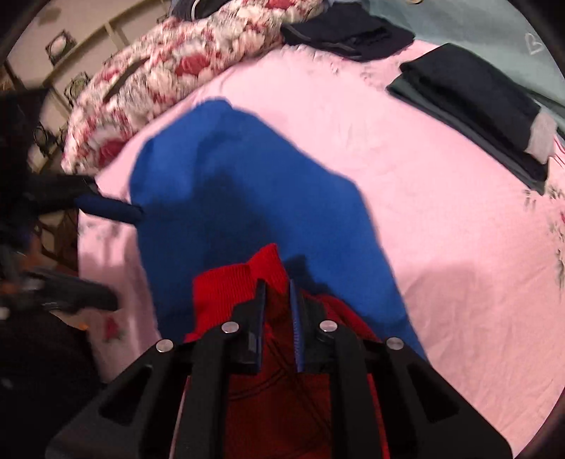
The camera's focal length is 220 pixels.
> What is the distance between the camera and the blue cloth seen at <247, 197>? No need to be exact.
171 millimetres.
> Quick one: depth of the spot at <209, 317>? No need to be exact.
115 millimetres.
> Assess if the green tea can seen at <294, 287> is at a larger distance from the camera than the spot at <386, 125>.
Not in this picture.
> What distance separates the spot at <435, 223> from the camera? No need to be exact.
151 millimetres.
